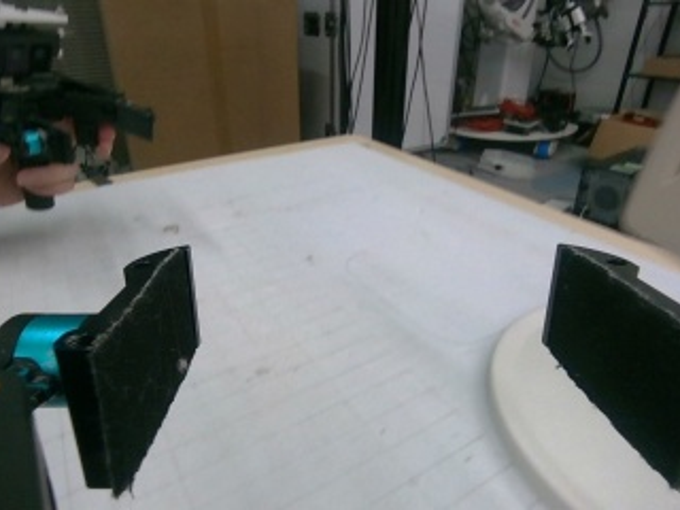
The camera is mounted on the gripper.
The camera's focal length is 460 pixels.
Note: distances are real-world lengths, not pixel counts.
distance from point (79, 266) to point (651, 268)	0.487 m
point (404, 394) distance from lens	0.268 m
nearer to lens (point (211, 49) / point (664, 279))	Point (664, 279)
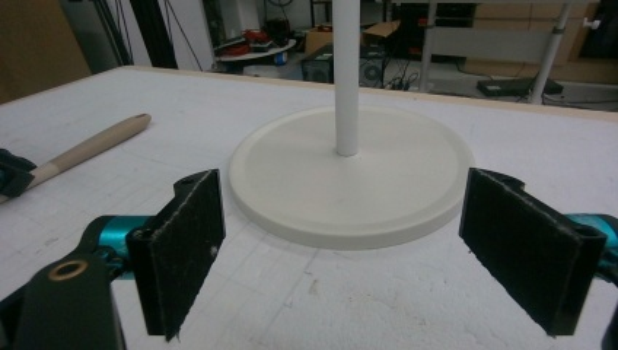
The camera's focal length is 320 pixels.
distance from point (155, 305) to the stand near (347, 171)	0.199 m
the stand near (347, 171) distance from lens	0.250 m
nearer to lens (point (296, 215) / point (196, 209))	Point (196, 209)
